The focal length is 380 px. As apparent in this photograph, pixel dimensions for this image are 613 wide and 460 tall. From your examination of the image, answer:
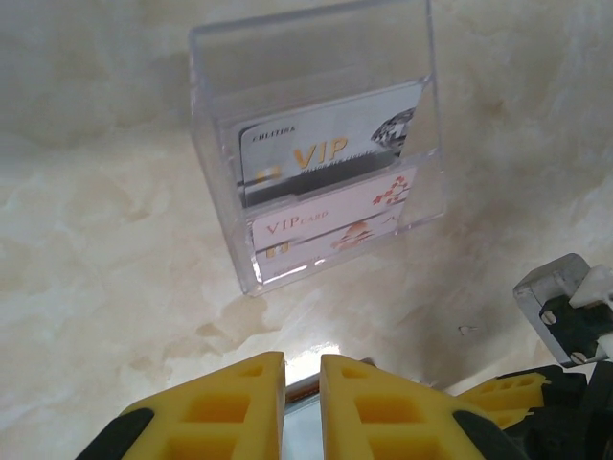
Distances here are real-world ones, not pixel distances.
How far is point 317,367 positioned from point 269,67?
17.3 cm

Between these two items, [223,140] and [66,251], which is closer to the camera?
[223,140]

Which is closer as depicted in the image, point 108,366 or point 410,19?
point 108,366

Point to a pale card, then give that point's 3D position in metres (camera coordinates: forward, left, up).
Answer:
[331,213], at (0.179, -0.015, 0.009)

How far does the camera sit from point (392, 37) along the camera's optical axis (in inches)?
8.73

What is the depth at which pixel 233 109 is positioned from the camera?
0.195m

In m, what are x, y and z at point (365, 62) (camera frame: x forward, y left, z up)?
(0.217, -0.038, 0.099)

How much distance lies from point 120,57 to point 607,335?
0.242m

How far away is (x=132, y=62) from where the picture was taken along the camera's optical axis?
0.177 metres

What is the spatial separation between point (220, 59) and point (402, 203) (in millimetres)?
120

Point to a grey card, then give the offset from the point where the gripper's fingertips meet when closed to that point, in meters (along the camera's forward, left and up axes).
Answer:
(326, 144), offset (0.072, -0.011, 0.073)

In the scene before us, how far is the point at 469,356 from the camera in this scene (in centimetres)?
26.7

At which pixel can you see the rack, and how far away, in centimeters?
(316,57), 20.7 centimeters

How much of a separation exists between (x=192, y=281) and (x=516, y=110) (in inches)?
9.52

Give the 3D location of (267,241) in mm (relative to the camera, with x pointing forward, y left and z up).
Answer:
(173, 15, -4)

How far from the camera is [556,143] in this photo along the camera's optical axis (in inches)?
10.81

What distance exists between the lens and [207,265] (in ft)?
0.651

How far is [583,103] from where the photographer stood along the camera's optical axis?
0.280 metres

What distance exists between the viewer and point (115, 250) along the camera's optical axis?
0.183 meters

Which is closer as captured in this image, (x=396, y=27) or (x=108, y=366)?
(x=108, y=366)
